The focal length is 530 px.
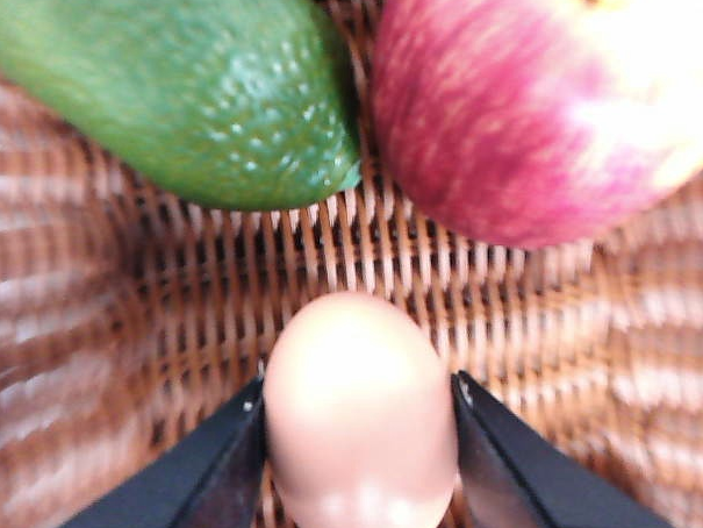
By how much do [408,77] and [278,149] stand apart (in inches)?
1.16

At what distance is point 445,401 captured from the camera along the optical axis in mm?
109

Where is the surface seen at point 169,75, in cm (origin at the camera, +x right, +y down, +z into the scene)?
(-3.1, -3.3, 9.2)

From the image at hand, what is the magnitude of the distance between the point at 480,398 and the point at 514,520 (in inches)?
1.15

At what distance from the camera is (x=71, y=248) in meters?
0.126

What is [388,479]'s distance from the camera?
0.337ft

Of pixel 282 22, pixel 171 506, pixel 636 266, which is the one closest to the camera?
pixel 171 506

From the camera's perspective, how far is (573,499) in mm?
75

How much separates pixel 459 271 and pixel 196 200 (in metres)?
0.074

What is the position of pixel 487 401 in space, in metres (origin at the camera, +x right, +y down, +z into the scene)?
(0.028, 0.028, 0.107)

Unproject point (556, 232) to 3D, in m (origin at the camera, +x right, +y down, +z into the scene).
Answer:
(0.039, -0.006, 0.100)

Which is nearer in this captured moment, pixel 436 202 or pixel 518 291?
pixel 436 202

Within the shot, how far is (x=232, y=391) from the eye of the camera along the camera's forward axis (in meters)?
0.146

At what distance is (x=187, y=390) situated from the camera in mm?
146

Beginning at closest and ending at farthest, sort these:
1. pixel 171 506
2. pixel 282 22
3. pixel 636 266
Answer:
pixel 171 506
pixel 282 22
pixel 636 266

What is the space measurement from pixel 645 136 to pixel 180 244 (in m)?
0.112

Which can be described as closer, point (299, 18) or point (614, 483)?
point (299, 18)

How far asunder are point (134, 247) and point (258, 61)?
7.0 cm

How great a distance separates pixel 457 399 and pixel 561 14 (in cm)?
7.4

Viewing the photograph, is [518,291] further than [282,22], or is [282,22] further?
[518,291]

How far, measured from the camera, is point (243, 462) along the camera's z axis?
9.8cm

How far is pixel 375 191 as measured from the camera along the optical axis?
0.480 feet

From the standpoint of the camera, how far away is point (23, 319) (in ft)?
0.371
